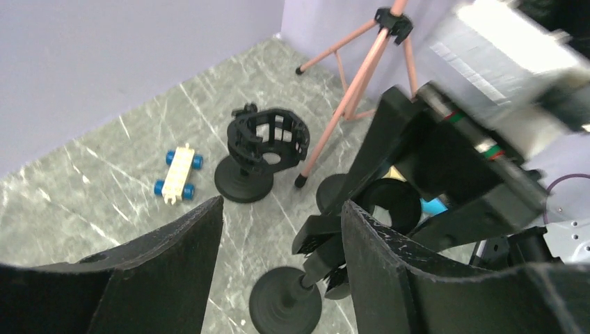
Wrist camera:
> What side-to-side motion aligns the claw with the toy car in mm? Don't use digits.
left by two hundred millimetres
> how far ahead along the gripper direction is the toy car
(Unit: mm) Don't use digits.
two hundred ten millimetres
